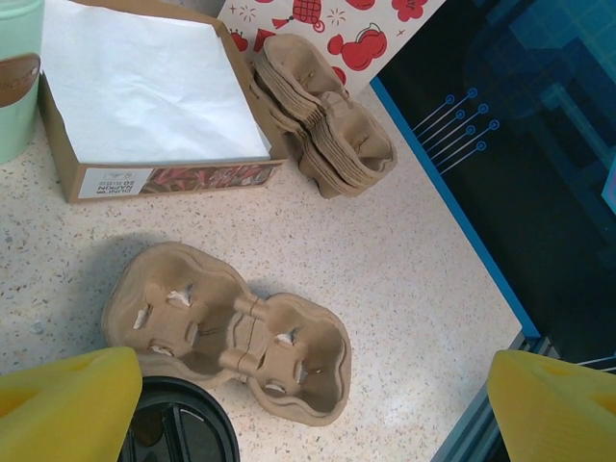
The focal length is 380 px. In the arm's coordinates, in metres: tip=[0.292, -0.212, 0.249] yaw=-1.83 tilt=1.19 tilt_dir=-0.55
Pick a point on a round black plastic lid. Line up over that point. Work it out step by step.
Round black plastic lid: pixel (178, 423)
Where the gripper would land: (165, 426)
Gap right in the picture ~ 0.005 m
Gap up in the picture ~ 0.001 m
Picture right, in the arm's axes = (cos(yaw), sin(yaw)) = (cos(-1.83), sin(-1.83)) = (-0.256, -0.967)
Picture up, in the arm's axes = (-sin(yaw), cos(yaw)) = (0.967, -0.256)
Move = gap right * picture right + gap up * picture up = 0.005 * (-0.256, -0.967) + 0.001 * (0.967, -0.256) = (0.000, -0.005) m
Target = tip + move = (0.292, -0.212) + (0.000, -0.005) = (0.292, -0.217) m
Distance to move = sqrt(0.000**2 + (-0.005)**2) = 0.005 m
Lined up to begin with (within 0.02 m)? 0.005 < 0.02, so yes
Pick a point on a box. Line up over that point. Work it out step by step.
Box: pixel (87, 182)
Where the gripper would land: (165, 426)
Gap right in the picture ~ -0.078 m
Gap up in the picture ~ 0.175 m
Picture right, in the arm's axes = (cos(yaw), sin(yaw)) = (cos(-1.83), sin(-1.83)) = (-0.256, -0.967)
Picture up, in the arm's axes = (-sin(yaw), cos(yaw)) = (0.967, -0.256)
Move = gap right * picture right + gap up * picture up = -0.078 * (-0.256, -0.967) + 0.175 * (0.967, -0.256) = (0.189, 0.031) m
Target = tip + move = (0.292, -0.212) + (0.189, 0.031) = (0.481, -0.181) m
Distance to move = sqrt(0.189**2 + 0.031**2) = 0.192 m
Lined up to begin with (within 0.02 m)? 0.192 >= 0.02, so no
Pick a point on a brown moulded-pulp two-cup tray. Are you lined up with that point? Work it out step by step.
Brown moulded-pulp two-cup tray: pixel (180, 307)
Where the gripper would land: (165, 426)
Gap right in the picture ~ 0.024 m
Gap up in the picture ~ 0.108 m
Picture right, in the arm's axes = (cos(yaw), sin(yaw)) = (cos(-1.83), sin(-1.83)) = (-0.256, -0.967)
Picture up, in the arm's axes = (-sin(yaw), cos(yaw)) = (0.967, -0.256)
Move = gap right * picture right + gap up * picture up = 0.024 * (-0.256, -0.967) + 0.108 * (0.967, -0.256) = (0.098, -0.051) m
Target = tip + move = (0.292, -0.212) + (0.098, -0.051) = (0.390, -0.263) m
Distance to move = sqrt(0.098**2 + (-0.051)**2) = 0.110 m
Lined up (within 0.02 m)? 0.110 >= 0.02, so no
